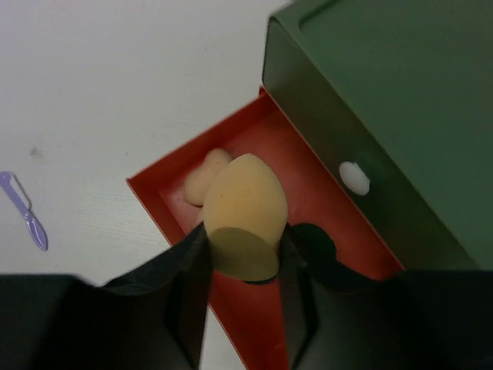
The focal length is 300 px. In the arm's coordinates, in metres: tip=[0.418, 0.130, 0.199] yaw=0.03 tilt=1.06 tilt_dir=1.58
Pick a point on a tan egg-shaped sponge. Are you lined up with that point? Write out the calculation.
Tan egg-shaped sponge: pixel (243, 212)
Spot straight below the gripper: (243, 226)
Error right in the image: about -0.001 m
Error up in the image: about 0.003 m
Image right, in the arm's axes = (cos(yaw), sin(yaw)) = (cos(0.03), sin(0.03)) = (1.000, 0.030)
Image up, in the arm's axes = (-sin(yaw), cos(yaw)) = (-0.030, 1.000)
Move = error right * image right + error up * image up = -0.001 * (1.000, 0.030) + 0.003 * (-0.030, 1.000) = (-0.001, 0.003) m
Goal = tip + move = (0.418, 0.130) + (-0.001, 0.003) = (0.417, 0.133) m
Length of the move = sqrt((-0.001)^2 + 0.003^2) = 0.003 m
Lined up (within 0.02 m)? 0.003 < 0.02, so yes
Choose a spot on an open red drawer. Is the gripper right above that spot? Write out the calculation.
Open red drawer: pixel (158, 193)
Spot straight below the gripper: (243, 226)
Error right in the image: about -0.074 m
Error up in the image: about 0.037 m
Image right, in the arm's axes = (cos(yaw), sin(yaw)) = (cos(0.03), sin(0.03)) = (1.000, 0.030)
Image up, in the arm's axes = (-sin(yaw), cos(yaw)) = (-0.030, 1.000)
Move = error right * image right + error up * image up = -0.074 * (1.000, 0.030) + 0.037 * (-0.030, 1.000) = (-0.075, 0.035) m
Goal = tip + move = (0.418, 0.130) + (-0.075, 0.035) = (0.343, 0.165) m
Length of the move = sqrt((-0.075)^2 + 0.035^2) = 0.083 m
Lined up (within 0.02 m)? 0.083 >= 0.02, so no
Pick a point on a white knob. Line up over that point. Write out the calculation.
White knob: pixel (354, 177)
Spot straight below the gripper: (243, 226)
Error right in the image: about 0.063 m
Error up in the image: about 0.027 m
Image right, in the arm's axes = (cos(yaw), sin(yaw)) = (cos(0.03), sin(0.03)) = (1.000, 0.030)
Image up, in the arm's axes = (-sin(yaw), cos(yaw)) = (-0.030, 1.000)
Move = error right * image right + error up * image up = 0.063 * (1.000, 0.030) + 0.027 * (-0.030, 1.000) = (0.062, 0.029) m
Goal = tip + move = (0.418, 0.130) + (0.062, 0.029) = (0.480, 0.159) m
Length of the move = sqrt(0.062^2 + 0.029^2) = 0.068 m
Lined up before the move (within 0.02 m)? 0.068 >= 0.02, so no
